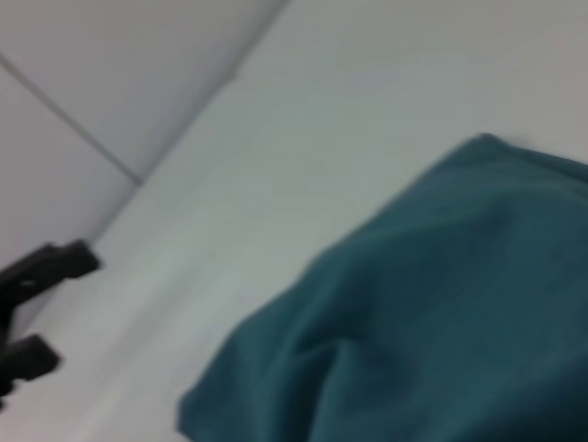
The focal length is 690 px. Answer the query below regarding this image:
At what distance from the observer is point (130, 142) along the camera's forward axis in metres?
0.801

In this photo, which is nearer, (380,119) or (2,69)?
(380,119)

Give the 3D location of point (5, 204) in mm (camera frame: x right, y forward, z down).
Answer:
(-305, 735, -18)

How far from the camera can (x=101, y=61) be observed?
2.525 feet

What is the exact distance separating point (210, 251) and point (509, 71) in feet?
0.867

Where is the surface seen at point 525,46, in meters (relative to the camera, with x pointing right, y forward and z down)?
(0.148, 0.457, -0.112)

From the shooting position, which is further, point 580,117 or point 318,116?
point 318,116

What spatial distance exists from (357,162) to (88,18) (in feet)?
1.337

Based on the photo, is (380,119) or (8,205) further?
(8,205)

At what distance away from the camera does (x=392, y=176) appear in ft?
1.504

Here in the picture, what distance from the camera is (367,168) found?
486 millimetres

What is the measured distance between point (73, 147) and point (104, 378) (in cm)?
31.4

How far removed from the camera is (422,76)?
520mm

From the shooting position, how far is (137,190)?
0.810 meters

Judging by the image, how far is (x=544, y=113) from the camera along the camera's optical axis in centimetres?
39.9

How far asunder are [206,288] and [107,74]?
0.355 meters

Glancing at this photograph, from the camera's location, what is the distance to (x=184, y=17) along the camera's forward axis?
0.815m
